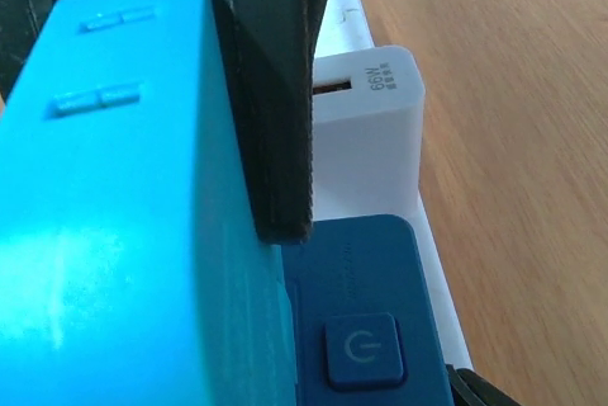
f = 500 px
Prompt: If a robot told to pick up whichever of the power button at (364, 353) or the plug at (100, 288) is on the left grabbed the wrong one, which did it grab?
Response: the power button

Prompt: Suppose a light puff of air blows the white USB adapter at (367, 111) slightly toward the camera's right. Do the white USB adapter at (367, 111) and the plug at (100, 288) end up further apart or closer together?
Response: further apart

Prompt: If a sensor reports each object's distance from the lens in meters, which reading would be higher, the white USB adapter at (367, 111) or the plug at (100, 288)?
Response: the white USB adapter

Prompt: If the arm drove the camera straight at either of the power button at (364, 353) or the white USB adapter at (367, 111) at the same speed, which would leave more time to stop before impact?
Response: the white USB adapter

